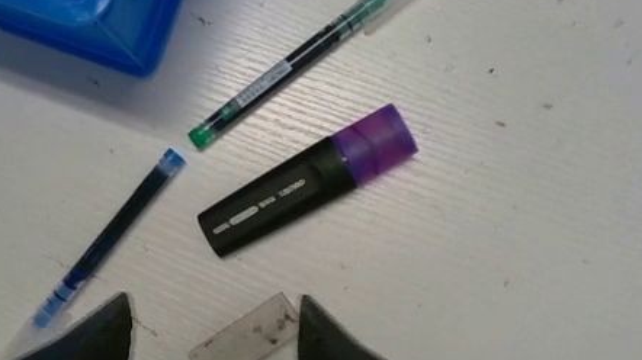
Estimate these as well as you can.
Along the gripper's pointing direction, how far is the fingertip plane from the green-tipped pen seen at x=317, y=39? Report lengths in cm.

around 16.2 cm

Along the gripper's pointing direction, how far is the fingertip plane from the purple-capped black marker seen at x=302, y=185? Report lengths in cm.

around 10.4 cm

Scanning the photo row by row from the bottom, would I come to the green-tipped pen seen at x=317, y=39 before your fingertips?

no

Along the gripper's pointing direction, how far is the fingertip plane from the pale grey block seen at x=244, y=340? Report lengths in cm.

around 5.3 cm

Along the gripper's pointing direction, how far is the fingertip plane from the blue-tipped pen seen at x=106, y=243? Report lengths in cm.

around 9.7 cm

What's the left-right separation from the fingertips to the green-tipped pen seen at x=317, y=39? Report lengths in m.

0.043 m to the right

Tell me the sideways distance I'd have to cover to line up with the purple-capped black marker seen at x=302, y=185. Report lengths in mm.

36 mm to the right

